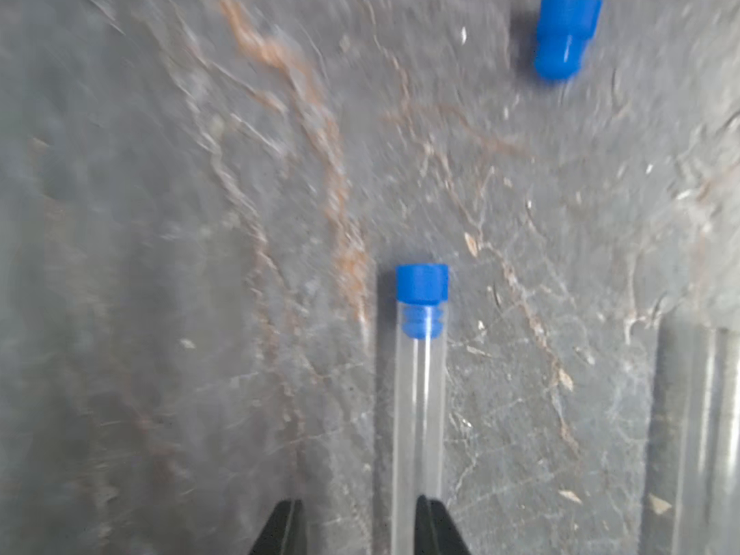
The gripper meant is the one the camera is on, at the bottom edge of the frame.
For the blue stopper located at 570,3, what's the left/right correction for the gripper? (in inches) Measured left/right from the fingertips, the blue stopper located at 570,3 sits 2.3 in right.
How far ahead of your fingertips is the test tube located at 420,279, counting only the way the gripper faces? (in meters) Along where the gripper points, the separation between its tips and the test tube located at 420,279 is 0.059 m.
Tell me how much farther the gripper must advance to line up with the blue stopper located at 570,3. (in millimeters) The axial distance from the jaws to the blue stopper located at 570,3 is 80 mm.
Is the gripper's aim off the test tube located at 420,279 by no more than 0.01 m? no
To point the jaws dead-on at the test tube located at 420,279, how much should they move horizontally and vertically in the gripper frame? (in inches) To center the test tube located at 420,279 on the tool axis, the gripper moves 0.7 in right and 0.9 in up.
